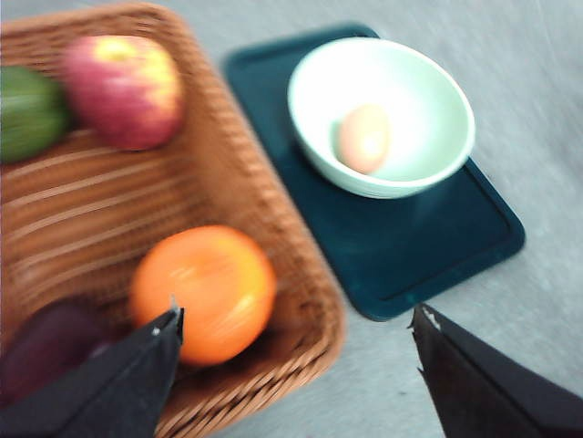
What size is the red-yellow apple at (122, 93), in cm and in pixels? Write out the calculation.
Actual size: about 7.4 cm
Edges: (122, 36), (122, 149)
Size in the image = 149 - 36 = 113 px
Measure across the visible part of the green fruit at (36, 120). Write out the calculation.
Actual size: about 5.4 cm
Edges: (36, 71), (36, 153)
Size in the image = 153 - 71 = 82 px
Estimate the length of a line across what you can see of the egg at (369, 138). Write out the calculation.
Actual size: about 4.5 cm
Edges: (336, 138), (390, 138)
Size in the image = 390 - 336 = 54 px
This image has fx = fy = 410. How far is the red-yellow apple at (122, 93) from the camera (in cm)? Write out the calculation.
Distance = focal length * actual size / size in the image = 410 * 7.4 / 113 = 26.8 cm
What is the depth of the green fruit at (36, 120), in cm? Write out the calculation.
Distance = focal length * actual size / size in the image = 410 * 5.4 / 82 = 27.0 cm
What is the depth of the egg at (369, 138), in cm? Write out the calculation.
Distance = focal length * actual size / size in the image = 410 * 4.5 / 54 = 34.2 cm
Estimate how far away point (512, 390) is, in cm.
8.0
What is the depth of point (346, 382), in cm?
27.5
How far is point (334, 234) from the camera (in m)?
0.319
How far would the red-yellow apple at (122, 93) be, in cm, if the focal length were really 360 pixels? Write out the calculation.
Distance = focal length * actual size / size in the image = 360 * 7.4 / 113 = 23.6 cm
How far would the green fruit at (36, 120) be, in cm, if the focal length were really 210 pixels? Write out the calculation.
Distance = focal length * actual size / size in the image = 210 * 5.4 / 82 = 13.8 cm
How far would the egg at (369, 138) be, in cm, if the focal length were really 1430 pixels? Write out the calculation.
Distance = focal length * actual size / size in the image = 1430 * 4.5 / 54 = 119.2 cm
